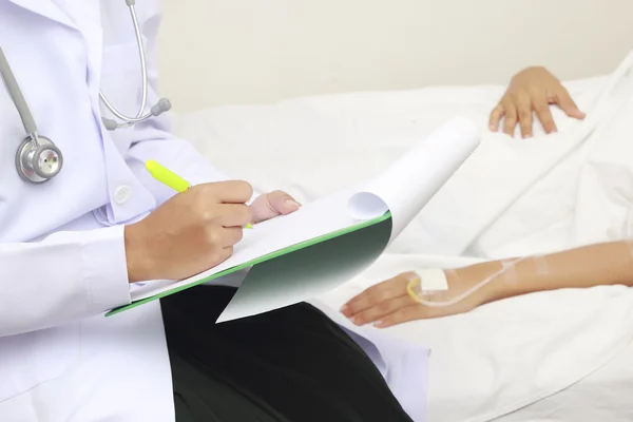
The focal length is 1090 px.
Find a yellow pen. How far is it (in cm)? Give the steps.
Position in the image: (170, 178)
Edges: (146, 162), (251, 228)
Apparent size = √((251 − 146)² + (228 − 162)²) = 124 px
Physical size ≈ 13.0 cm
Distance = focal length × physical size / apparent size = 1090 × 13.0 / 124 = 114.3 cm
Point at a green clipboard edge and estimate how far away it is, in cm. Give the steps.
Position in the image: (255, 262)
Edges: (106, 314), (390, 213)
Apparent size = √((390 − 106)² + (314 − 213)²) = 301 px
Physical size ≈ 27.2 cm
Distance = focal length × physical size / apparent size = 1090 × 27.2 / 301 = 98.5 cm
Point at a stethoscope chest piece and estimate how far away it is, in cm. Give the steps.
Position in the image: (38, 159)
Edges: (16, 157), (62, 161)
Apparent size = √((62 − 16)² + (161 − 157)²) = 46 px
Physical size ≈ 4.8 cm
Distance = focal length × physical size / apparent size = 1090 × 4.8 / 46 = 113.7 cm
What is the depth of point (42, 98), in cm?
114.2
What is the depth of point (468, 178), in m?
1.622
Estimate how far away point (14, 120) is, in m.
1.111
